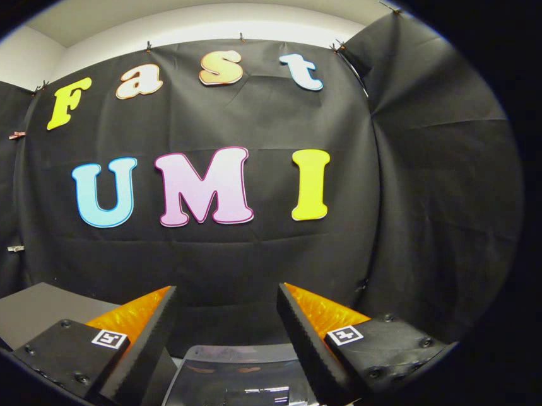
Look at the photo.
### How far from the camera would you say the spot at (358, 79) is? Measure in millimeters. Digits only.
853

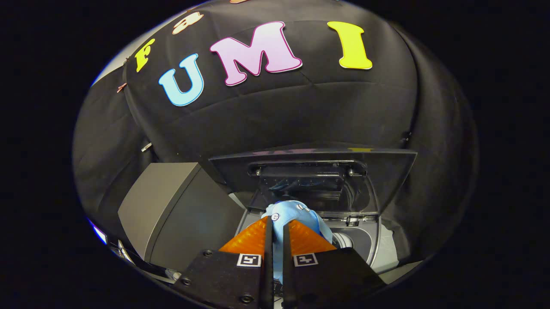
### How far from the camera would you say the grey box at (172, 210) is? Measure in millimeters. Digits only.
188

